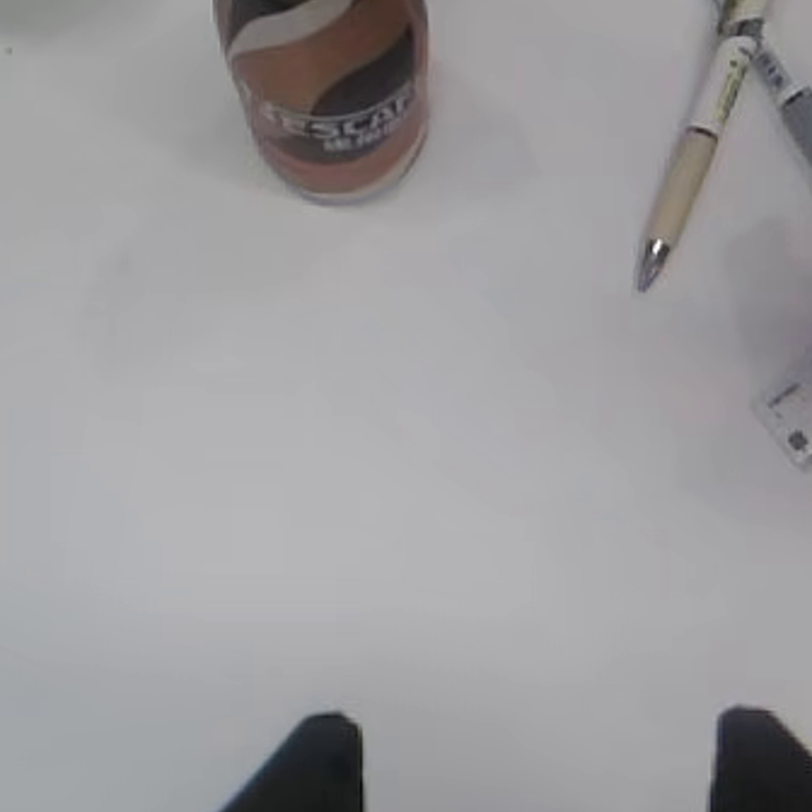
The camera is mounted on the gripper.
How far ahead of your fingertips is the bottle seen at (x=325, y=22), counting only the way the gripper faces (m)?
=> Approx. 0.22 m.
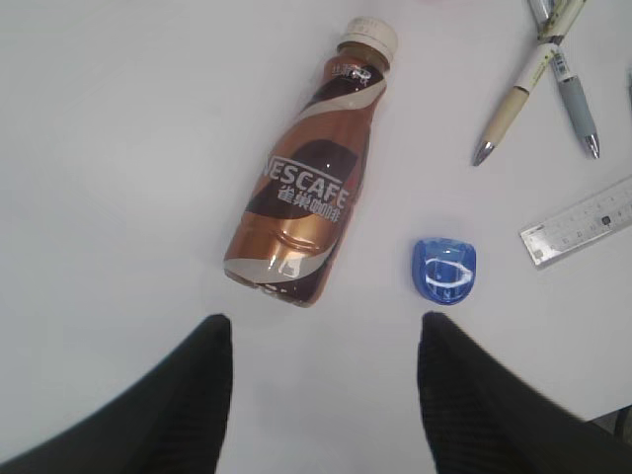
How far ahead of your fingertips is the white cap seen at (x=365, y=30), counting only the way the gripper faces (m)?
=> Approx. 0.19 m.
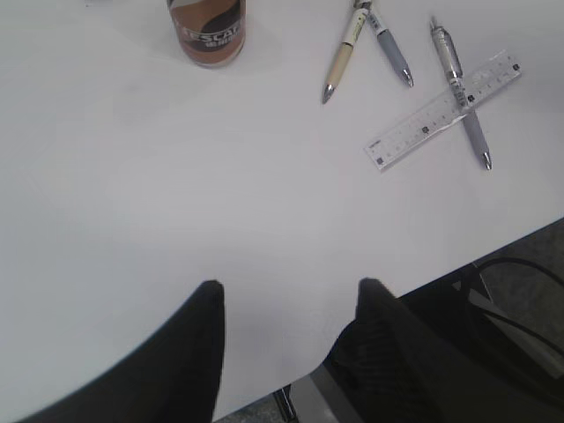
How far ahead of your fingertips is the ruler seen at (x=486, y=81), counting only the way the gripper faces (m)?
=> Approx. 0.32 m.
